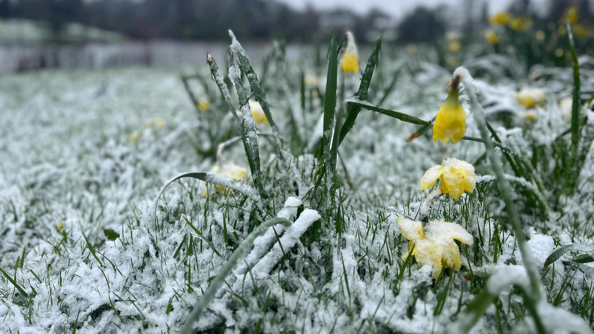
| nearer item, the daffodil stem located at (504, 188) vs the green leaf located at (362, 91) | the daffodil stem |
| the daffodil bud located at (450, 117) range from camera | 33.3 centimetres |
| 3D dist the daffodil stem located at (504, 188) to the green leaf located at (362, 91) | 17.4 centimetres |
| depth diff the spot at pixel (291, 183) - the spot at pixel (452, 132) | 13.4 centimetres |
